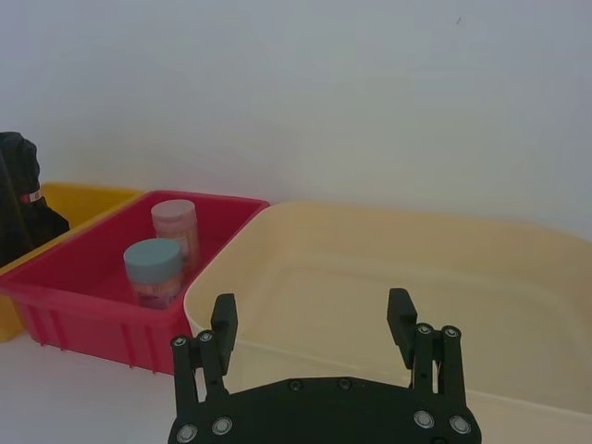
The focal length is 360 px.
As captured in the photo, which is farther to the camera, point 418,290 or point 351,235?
point 351,235

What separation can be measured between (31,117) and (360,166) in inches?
19.10

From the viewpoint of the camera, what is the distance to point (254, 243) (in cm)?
40.8

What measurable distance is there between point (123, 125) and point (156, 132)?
5.2 centimetres

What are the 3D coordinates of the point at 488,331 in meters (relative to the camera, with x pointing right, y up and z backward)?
(0.186, -0.107, -0.352)

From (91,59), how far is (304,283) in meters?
0.400

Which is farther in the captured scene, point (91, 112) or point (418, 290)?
point (91, 112)

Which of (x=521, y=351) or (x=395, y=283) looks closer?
(x=521, y=351)

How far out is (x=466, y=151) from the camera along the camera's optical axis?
39.1cm

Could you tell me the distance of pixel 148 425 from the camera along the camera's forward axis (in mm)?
278

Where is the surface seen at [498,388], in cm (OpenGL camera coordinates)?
(16.5, -13.7, -29.6)

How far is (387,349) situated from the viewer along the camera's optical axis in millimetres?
345

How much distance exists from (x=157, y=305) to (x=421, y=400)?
29.4cm

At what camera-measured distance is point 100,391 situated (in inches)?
11.92

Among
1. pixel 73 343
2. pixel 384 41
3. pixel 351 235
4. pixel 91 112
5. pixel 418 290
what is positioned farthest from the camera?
pixel 91 112

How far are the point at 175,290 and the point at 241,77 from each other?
25.6 centimetres

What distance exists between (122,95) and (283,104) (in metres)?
0.225

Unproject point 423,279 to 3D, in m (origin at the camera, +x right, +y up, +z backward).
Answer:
(0.148, -0.068, -0.429)

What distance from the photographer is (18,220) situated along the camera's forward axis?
0.380 meters

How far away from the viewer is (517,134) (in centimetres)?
37.1

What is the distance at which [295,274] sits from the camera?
0.446 metres

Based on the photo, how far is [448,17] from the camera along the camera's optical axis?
0.349 meters

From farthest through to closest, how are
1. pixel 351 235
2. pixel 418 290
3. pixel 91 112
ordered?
pixel 91 112 → pixel 351 235 → pixel 418 290
